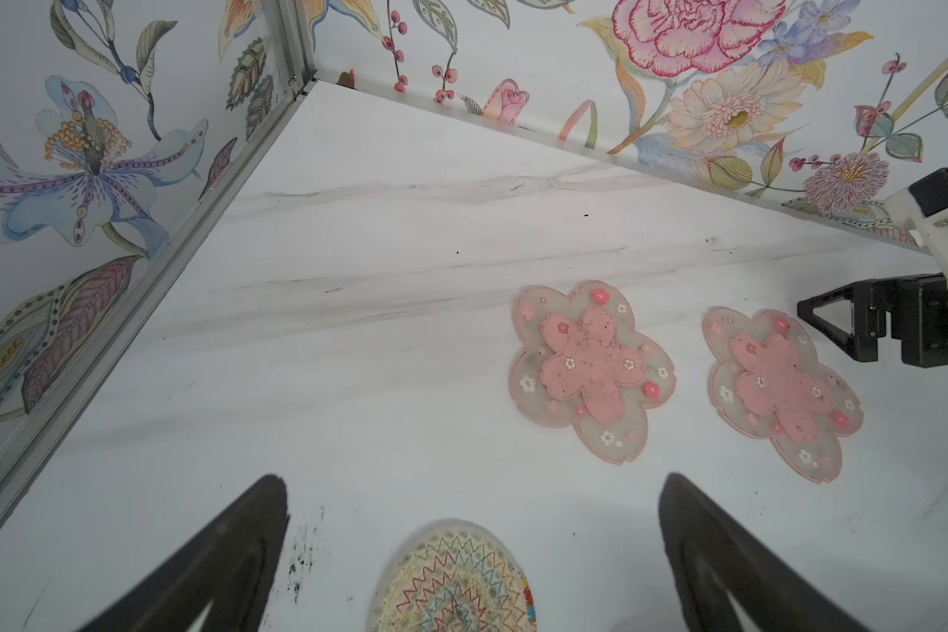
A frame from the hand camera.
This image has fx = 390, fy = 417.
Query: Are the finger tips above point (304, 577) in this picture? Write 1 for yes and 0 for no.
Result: 1
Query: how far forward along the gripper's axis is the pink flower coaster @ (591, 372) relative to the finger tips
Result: 0.206 metres
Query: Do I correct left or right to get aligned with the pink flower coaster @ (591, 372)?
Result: right
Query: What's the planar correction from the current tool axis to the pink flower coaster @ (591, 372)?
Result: right 0.107 metres; down 0.133 metres
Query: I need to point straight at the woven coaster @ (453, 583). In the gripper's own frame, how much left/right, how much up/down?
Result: left 0.011 metres; down 0.188 metres
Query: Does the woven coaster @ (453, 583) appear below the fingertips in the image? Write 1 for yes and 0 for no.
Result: 1
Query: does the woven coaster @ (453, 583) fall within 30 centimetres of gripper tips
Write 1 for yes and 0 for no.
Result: 1
